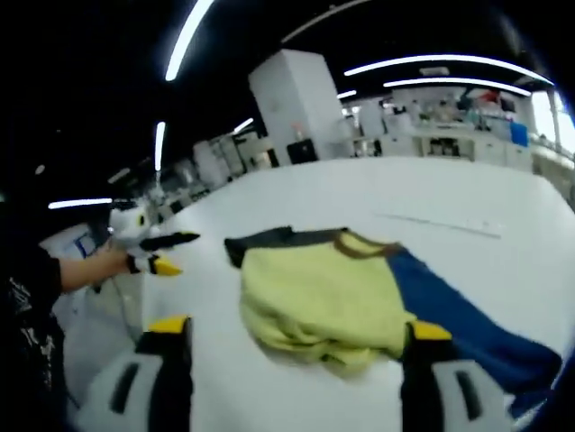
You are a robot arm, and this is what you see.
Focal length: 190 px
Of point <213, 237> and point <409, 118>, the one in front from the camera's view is point <213, 237>.
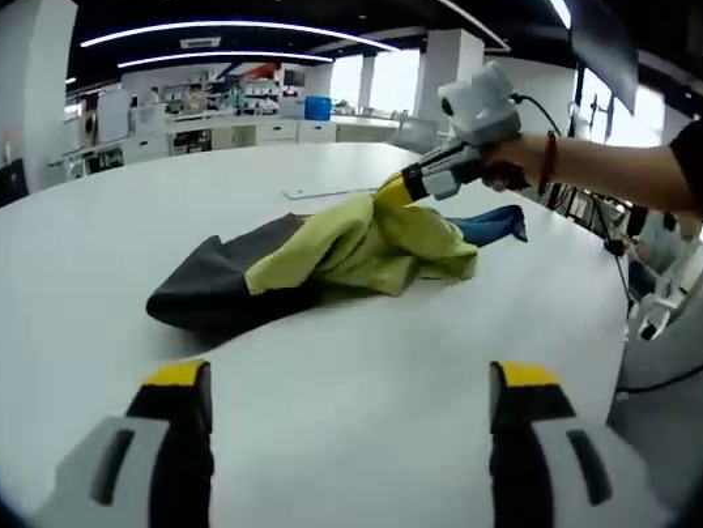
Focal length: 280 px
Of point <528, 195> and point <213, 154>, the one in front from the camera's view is point <213, 154>.
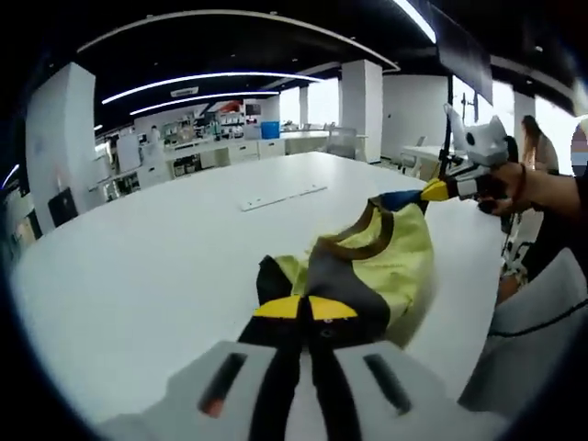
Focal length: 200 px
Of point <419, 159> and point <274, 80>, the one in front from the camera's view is point <419, 159>.
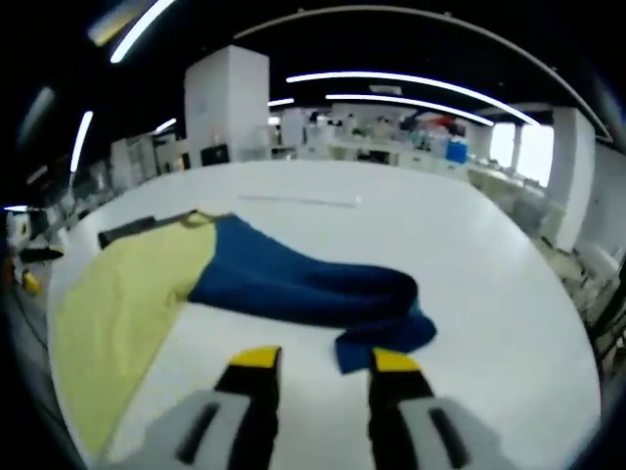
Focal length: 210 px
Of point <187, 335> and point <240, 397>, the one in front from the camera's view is point <240, 397>.
